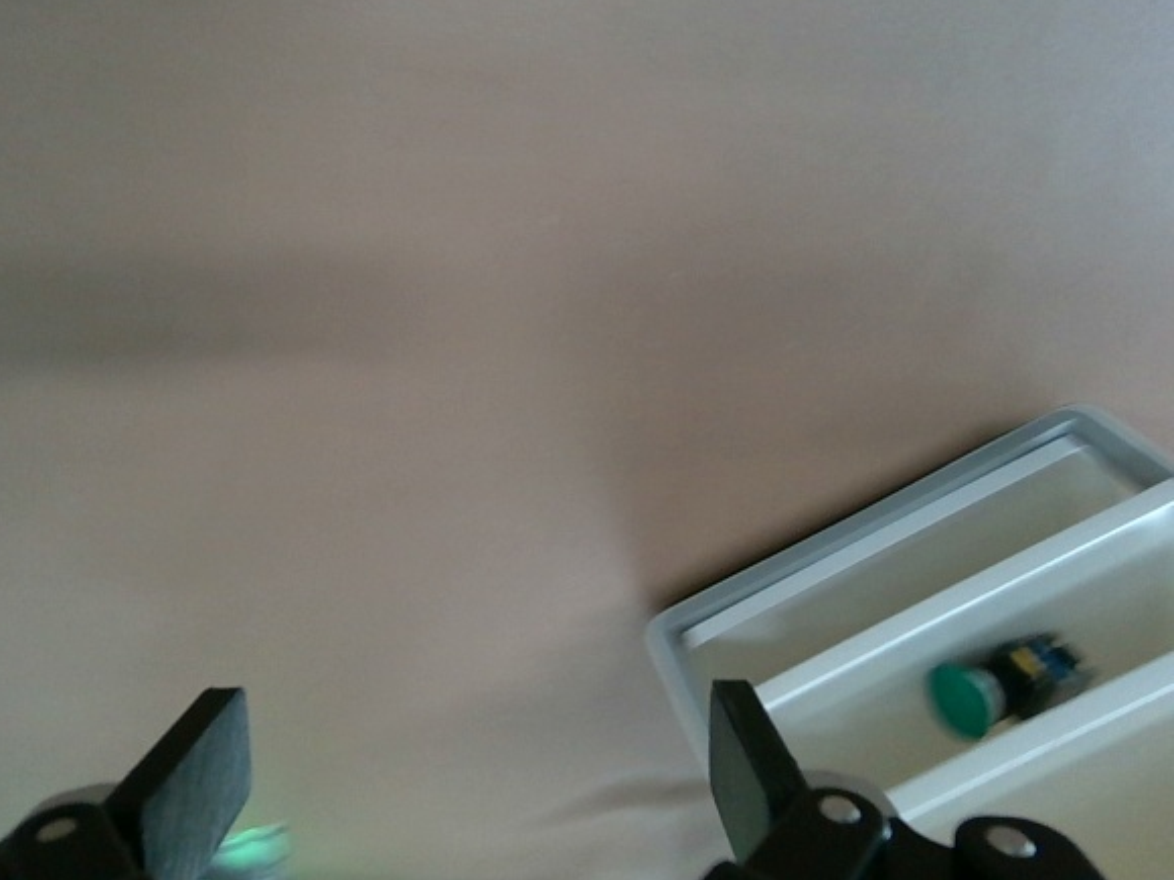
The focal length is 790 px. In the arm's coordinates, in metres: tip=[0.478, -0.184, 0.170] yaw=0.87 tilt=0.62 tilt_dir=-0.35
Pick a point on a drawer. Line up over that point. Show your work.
Drawer: pixel (932, 650)
Spot straight below the gripper: (386, 278)
Offset right in the picture ≈ 0.248 m
Offset up in the picture ≈ -0.207 m
Picture right, in the arm's axes = (cos(yaw), sin(yaw)) = (cos(0.87), sin(0.87)) = (0.645, 0.764)
Picture up, in the arm's axes = (-sin(yaw), cos(yaw)) = (-0.764, 0.645)
Move = offset right · picture right + offset up · picture up = 0.248 · (0.645, 0.764) + (-0.207) · (-0.764, 0.645) = (0.318, 0.056) m
New position = tip + move = (0.478, -0.184) + (0.318, 0.056) = (0.796, -0.128) m
Distance to move = √(0.318² + 0.056²) = 0.323 m
Lined up to begin with (within 0.02 m)? 0.323 ≥ 0.02, so no
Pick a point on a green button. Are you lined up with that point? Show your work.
Green button: pixel (986, 692)
Spot straight below the gripper: (386, 278)
Offset right in the picture ≈ 0.260 m
Offset up in the picture ≈ -0.209 m
Picture right, in the arm's axes = (cos(yaw), sin(yaw)) = (cos(0.87), sin(0.87)) = (0.645, 0.764)
Picture up, in the arm's axes = (-sin(yaw), cos(yaw)) = (-0.764, 0.645)
Move = offset right · picture right + offset up · picture up = 0.260 · (0.645, 0.764) + (-0.209) · (-0.764, 0.645) = (0.327, 0.064) m
New position = tip + move = (0.478, -0.184) + (0.327, 0.064) = (0.805, -0.120) m
Distance to move = √(0.327² + 0.064²) = 0.333 m
Lined up (within 0.02 m)? 0.333 ≥ 0.02, so no
